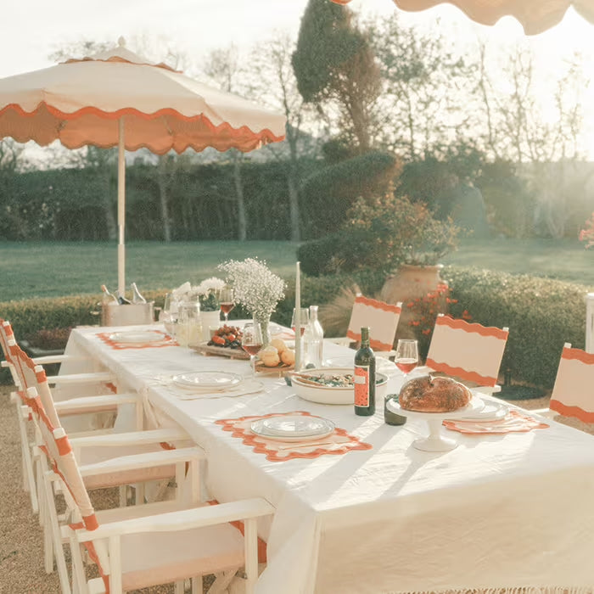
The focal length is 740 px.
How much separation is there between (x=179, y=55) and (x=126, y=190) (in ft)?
12.4

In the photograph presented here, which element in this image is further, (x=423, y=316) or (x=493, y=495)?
(x=423, y=316)

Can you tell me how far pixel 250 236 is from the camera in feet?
63.8

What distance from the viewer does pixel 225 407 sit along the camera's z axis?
274 cm

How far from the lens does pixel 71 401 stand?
3285 mm

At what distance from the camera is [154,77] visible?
15.5ft

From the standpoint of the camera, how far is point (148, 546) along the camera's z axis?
7.52ft

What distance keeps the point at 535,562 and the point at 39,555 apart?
2449 mm

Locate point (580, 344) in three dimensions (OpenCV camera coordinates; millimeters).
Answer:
(2374, 394, 6191)

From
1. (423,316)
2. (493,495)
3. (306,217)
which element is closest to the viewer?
(493,495)

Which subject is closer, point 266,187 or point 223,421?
point 223,421

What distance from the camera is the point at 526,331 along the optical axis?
6.58m

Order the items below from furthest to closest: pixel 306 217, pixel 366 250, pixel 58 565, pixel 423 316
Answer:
pixel 306 217
pixel 366 250
pixel 423 316
pixel 58 565

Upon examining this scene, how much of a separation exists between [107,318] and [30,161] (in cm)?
1317

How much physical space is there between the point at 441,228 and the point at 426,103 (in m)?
10.0

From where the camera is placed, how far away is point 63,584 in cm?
253

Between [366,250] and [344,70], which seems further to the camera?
[344,70]

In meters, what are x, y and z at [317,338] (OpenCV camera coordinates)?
(0.09, 0.18, 3.21)

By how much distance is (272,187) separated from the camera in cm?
1912

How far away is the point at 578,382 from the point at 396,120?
1525 centimetres

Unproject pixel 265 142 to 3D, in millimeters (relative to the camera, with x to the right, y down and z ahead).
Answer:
(-253, -1229, 5875)

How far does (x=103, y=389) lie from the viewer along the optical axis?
173 inches

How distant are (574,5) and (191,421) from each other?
1853 mm
